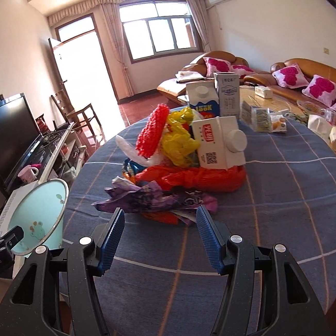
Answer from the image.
[request] What distance separates the glossy crumpled orange bag located at (194, 178) from the camera in centimeters?
[reply] 19.4 cm.
[request] Find the distance between the creased purple wrapper located at (150, 198) and the camera. Answer in centimeters.
[reply] 17.1 cm.
[request] Depth-wise, the white rectangular carton located at (217, 146) or point (137, 259): which comes first?
[reply] Point (137, 259).
[request] the depth at the round table located at (290, 196) in centimeters?
[reply] 18.1 cm.
